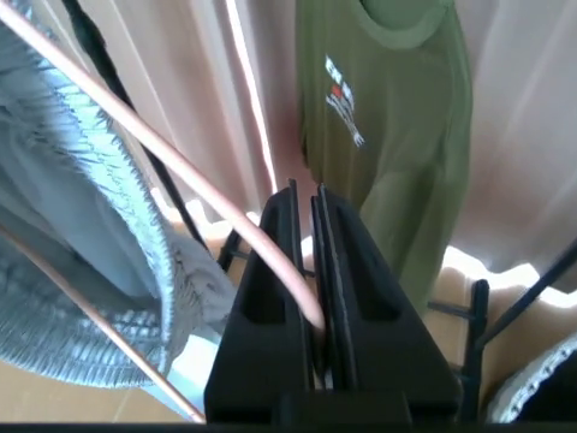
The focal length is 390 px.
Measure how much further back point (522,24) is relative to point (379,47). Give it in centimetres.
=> 16.2 cm
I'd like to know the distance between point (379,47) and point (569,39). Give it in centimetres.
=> 34.9 cm
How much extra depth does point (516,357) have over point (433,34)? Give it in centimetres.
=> 68.8 cm
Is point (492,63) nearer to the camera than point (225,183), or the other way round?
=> point (492,63)
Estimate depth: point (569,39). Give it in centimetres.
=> 53.1 cm
